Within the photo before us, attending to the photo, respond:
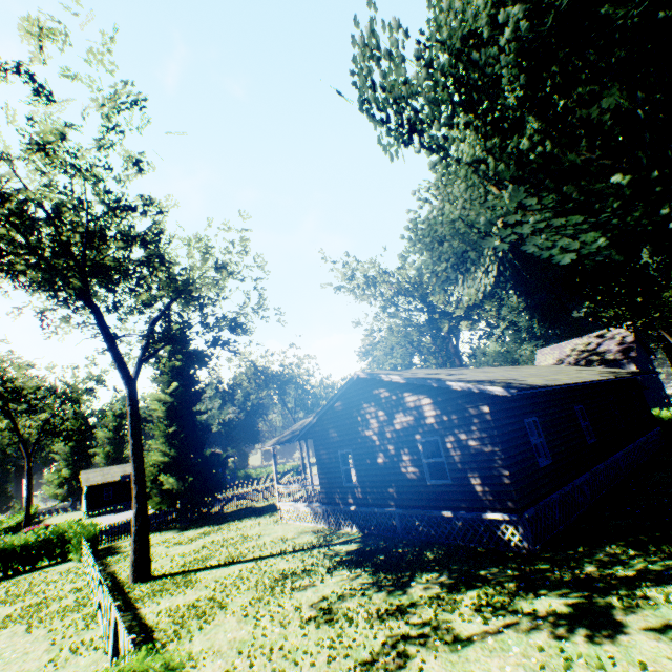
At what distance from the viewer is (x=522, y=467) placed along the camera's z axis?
10609mm

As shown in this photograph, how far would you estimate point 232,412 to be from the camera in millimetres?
74750

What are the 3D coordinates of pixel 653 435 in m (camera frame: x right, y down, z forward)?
(19.97, 6.24, 21.12)

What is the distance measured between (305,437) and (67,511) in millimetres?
81586

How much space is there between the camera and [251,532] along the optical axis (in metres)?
19.0

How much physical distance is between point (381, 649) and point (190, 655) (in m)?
4.48

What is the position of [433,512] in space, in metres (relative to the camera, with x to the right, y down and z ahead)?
(3.44, 6.27, 11.91)

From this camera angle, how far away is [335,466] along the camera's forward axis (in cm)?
1648

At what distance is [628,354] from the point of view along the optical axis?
38.1 m

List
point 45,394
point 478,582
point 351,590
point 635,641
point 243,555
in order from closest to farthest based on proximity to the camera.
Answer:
point 635,641 < point 478,582 < point 351,590 < point 243,555 < point 45,394

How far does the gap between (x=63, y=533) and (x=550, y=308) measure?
33917mm

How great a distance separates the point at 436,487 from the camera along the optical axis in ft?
39.3

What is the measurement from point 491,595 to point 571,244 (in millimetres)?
10545

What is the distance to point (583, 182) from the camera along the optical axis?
10.6 m

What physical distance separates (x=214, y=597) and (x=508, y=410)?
11329 mm

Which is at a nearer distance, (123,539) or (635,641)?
(635,641)

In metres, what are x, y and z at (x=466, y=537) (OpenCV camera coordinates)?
(4.63, 7.13, 11.91)

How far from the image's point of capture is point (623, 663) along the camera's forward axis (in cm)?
520

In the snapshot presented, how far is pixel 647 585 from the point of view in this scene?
275 inches

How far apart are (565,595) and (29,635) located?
15.4m

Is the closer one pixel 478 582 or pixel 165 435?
pixel 478 582

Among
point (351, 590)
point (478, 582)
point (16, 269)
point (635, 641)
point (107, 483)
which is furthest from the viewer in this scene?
point (107, 483)
